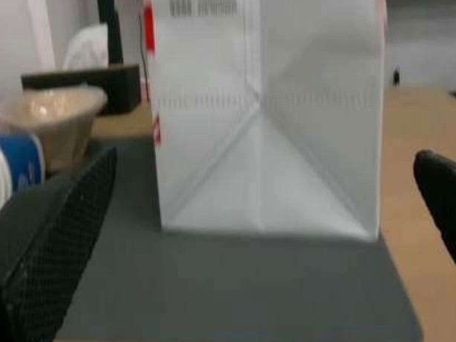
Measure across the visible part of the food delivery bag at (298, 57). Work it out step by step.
Physical span ≈ 18.8 cm
Edges: (148, 57), (384, 57)
Span in the image = 384 - 148 = 236 px
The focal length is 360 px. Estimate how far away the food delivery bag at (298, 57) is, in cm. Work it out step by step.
Distance from the camera = focal length · physical span / span in the image = 360 · 18.8 / 236 = 28.7 cm
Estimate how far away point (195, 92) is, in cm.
30.5
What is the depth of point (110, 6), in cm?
94.4
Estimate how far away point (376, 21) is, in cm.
25.8
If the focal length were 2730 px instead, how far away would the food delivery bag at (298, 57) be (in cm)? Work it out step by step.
Distance from the camera = focal length · physical span / span in the image = 2730 · 18.8 / 236 = 217.5 cm
